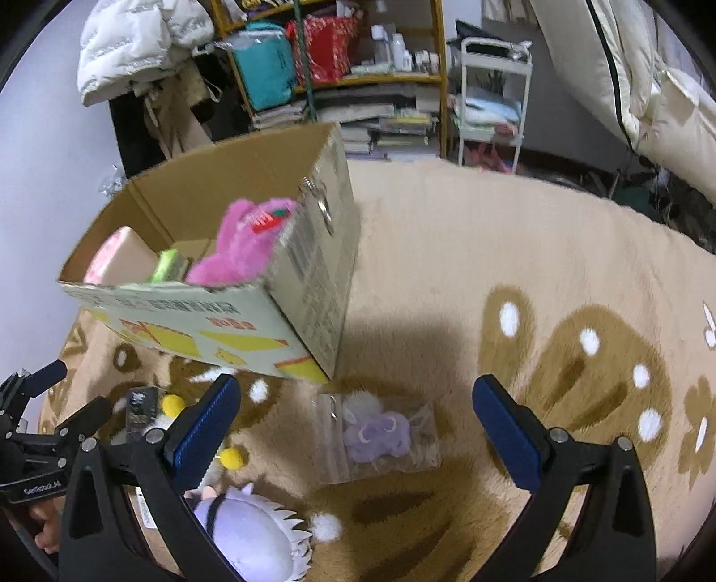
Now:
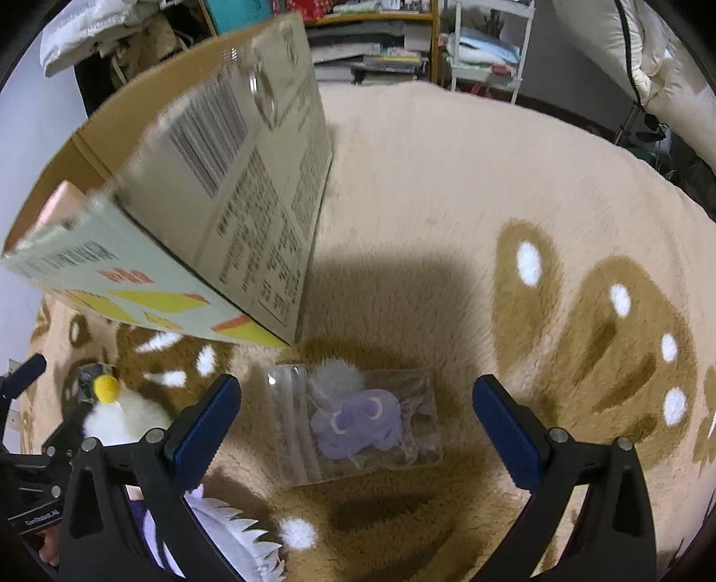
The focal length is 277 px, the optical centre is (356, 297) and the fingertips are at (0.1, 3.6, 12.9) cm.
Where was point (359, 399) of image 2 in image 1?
[379, 418]
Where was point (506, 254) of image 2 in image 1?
[491, 313]
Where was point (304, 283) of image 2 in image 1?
[340, 336]
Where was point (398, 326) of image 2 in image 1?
[408, 368]
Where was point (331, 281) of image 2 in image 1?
[360, 334]
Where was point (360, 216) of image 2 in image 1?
[381, 285]
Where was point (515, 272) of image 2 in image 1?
[498, 326]
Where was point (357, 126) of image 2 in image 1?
[379, 206]
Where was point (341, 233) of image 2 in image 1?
[366, 299]
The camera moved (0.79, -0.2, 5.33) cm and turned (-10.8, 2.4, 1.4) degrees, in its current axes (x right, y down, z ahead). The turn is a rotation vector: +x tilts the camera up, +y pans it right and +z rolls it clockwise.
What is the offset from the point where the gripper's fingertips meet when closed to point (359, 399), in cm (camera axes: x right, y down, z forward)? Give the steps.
Same point in image 1: (379, 418)
Lens distortion: too large to triangulate
Estimated depth ≈ 11.8 cm
Right of the camera ≈ 0.1 cm
Down from the camera ≈ 4.6 cm
Offset = (right, down, depth) - fingertips = (0.1, 4.6, 11.8) - (0.1, 3.6, 12.9) = (0.0, 1.0, -1.1) cm
If I closed now, would that point be between the fingertips? yes
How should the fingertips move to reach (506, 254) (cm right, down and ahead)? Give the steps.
Same point in image 1: (491, 313)
Lens distortion: too large to triangulate
Estimated depth ≈ 14.2 cm
Right of the camera ≈ 8.7 cm
Down from the camera ≈ -2.4 cm
Offset = (right, down, depth) - fingertips = (8.7, -2.4, 14.2) - (0.1, 3.6, 12.9) = (8.6, -6.0, 1.3) cm
If I closed now, would that point be between the fingertips? no
